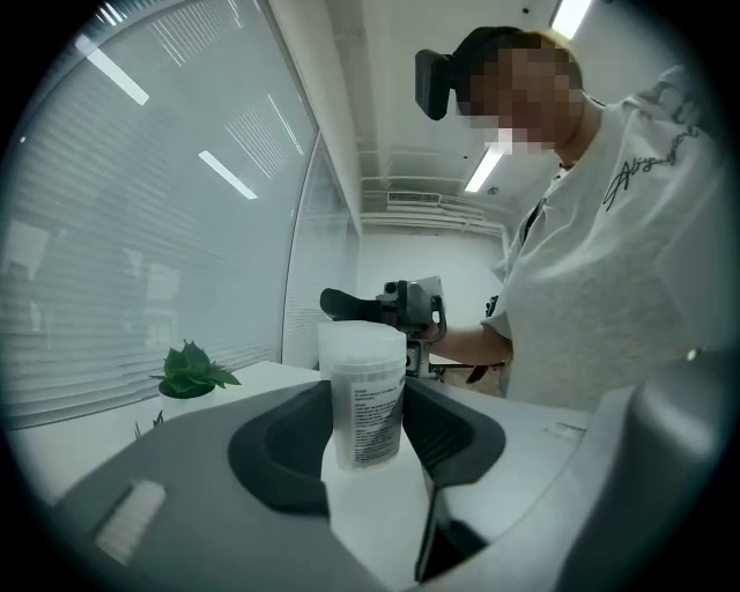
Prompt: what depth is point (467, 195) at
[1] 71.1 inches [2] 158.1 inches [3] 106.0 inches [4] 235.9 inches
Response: 3

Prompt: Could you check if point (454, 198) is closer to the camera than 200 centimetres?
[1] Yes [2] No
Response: 2

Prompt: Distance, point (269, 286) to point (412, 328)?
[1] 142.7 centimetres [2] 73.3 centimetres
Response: 2

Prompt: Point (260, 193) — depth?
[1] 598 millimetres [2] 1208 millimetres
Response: 1

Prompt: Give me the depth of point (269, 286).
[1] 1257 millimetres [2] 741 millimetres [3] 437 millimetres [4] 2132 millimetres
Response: 2

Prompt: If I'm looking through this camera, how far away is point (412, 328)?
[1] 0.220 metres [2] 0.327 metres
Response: 1

